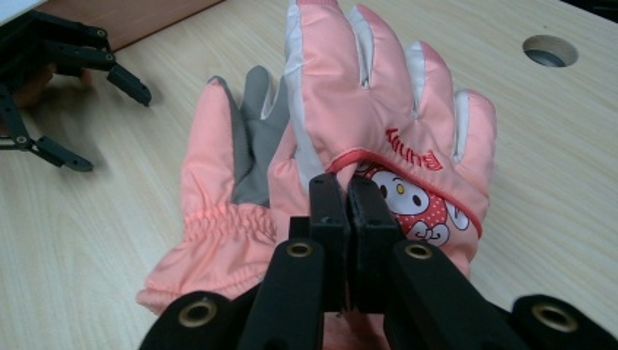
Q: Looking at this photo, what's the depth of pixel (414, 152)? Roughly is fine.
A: It's roughly 0.12 m from the lens.
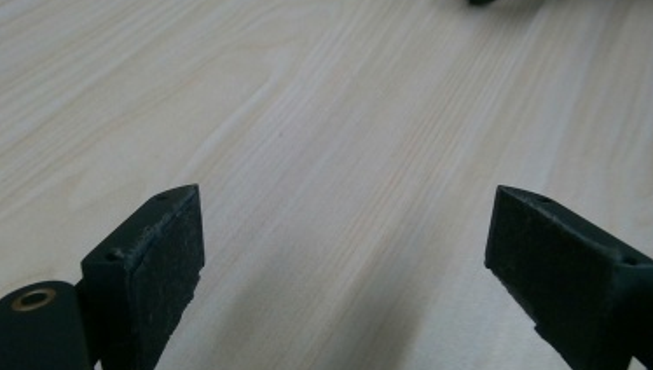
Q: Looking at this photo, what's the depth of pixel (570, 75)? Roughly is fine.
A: It's roughly 0.19 m from the lens.
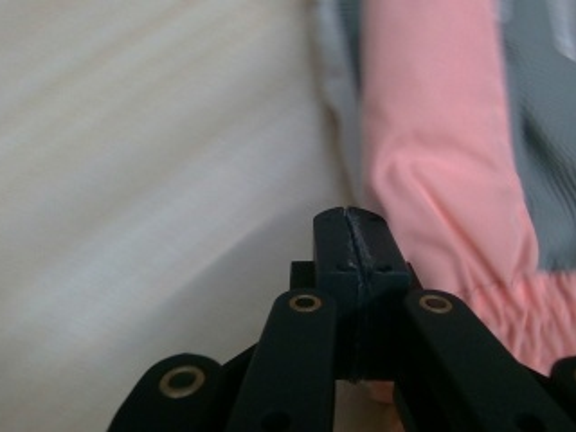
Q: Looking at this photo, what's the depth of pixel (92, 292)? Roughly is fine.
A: It's roughly 0.13 m from the lens.
